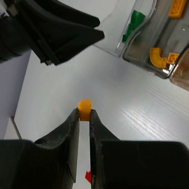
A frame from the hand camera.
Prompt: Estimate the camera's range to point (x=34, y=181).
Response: ~1.6 inches.

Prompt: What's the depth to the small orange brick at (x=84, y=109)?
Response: ~5.5 inches.

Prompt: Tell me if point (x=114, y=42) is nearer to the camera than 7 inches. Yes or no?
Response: No.

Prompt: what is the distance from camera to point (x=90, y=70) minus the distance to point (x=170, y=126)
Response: ~5.3 inches.

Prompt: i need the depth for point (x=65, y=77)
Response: ~18.2 inches.

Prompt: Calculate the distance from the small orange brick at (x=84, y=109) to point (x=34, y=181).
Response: ~3.9 inches.

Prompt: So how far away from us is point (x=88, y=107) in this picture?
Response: ~5.5 inches.

